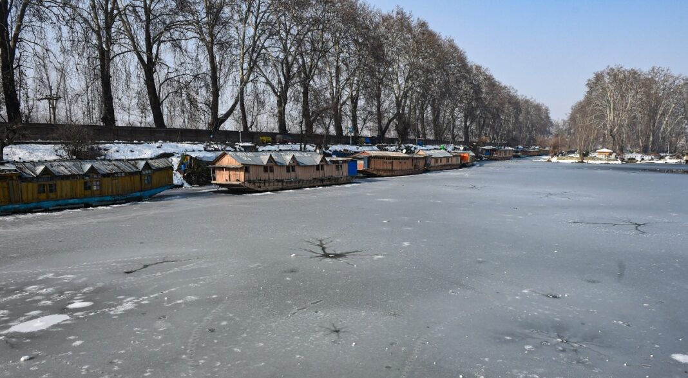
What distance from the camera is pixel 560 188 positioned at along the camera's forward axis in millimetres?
30484

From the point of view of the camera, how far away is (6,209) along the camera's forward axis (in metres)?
17.0

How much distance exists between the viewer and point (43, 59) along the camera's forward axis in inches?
959

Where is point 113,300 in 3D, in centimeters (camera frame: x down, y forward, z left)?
(214, 743, 442)

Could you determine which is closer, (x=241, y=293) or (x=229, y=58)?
(x=241, y=293)

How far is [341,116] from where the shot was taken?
54062 millimetres

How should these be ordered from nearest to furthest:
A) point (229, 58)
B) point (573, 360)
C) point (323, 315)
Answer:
1. point (573, 360)
2. point (323, 315)
3. point (229, 58)

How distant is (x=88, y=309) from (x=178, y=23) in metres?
32.6

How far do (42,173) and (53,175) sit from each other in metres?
0.44

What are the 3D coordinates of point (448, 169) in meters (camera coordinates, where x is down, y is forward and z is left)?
(-2.85, 58.16, -15.58)

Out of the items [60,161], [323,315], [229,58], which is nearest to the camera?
[323,315]

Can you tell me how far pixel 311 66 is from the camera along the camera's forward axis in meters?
44.6

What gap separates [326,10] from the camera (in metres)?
41.8

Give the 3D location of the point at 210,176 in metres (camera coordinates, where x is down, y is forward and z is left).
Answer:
(-0.99, 30.66, 10.55)

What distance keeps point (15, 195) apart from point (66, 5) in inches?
554

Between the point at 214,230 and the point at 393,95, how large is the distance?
53.3 meters

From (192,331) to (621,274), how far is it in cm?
961

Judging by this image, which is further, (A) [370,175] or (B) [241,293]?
(A) [370,175]

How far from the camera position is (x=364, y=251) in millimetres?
11195

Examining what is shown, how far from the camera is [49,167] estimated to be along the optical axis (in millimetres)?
18344

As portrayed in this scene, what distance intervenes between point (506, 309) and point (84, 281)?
8.77 meters

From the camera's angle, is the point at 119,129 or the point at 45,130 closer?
the point at 45,130

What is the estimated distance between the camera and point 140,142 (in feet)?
107
